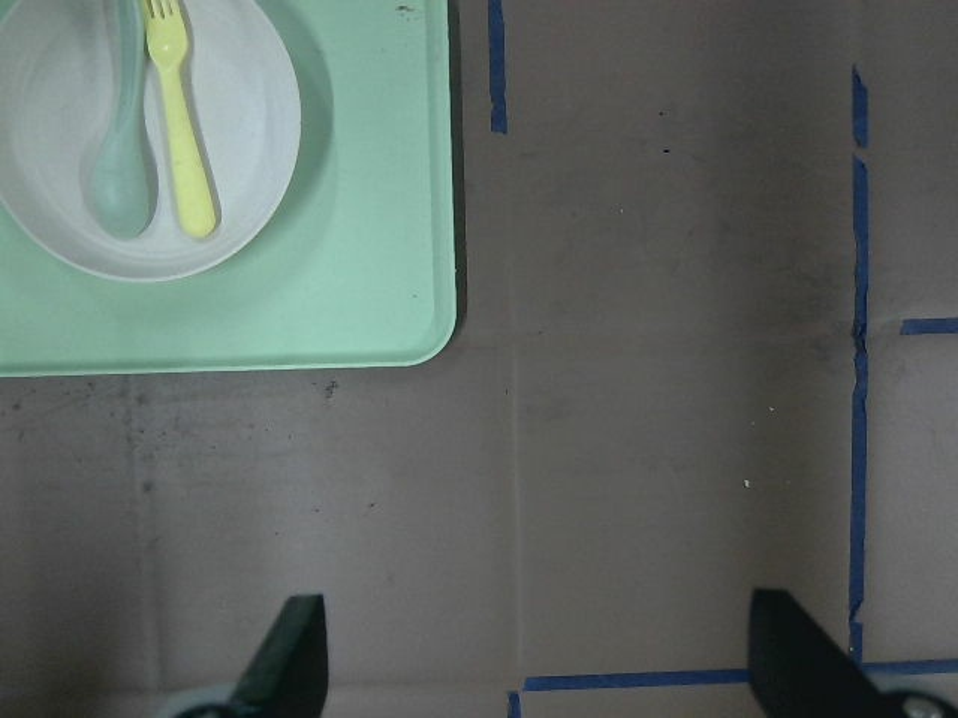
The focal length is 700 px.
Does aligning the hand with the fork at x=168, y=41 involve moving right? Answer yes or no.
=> no
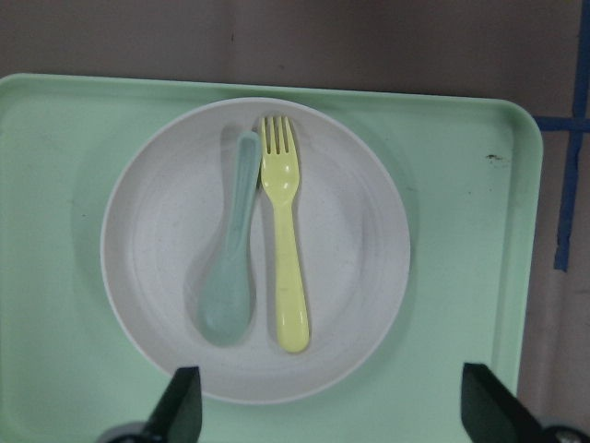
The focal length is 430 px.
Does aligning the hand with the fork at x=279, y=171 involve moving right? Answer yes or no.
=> no
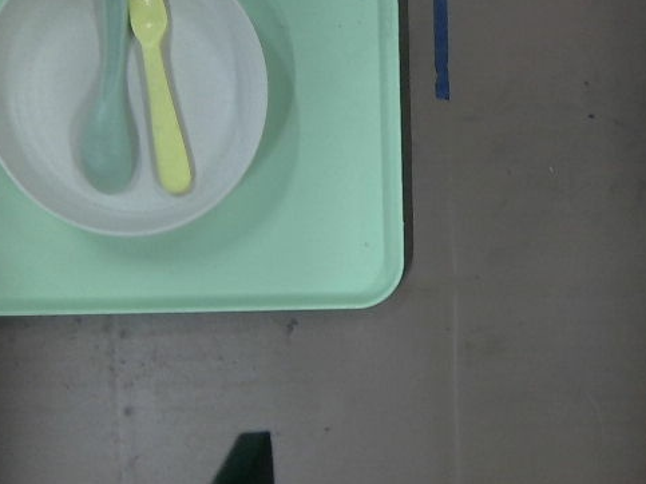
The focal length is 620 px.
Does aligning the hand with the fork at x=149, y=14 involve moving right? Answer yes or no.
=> no
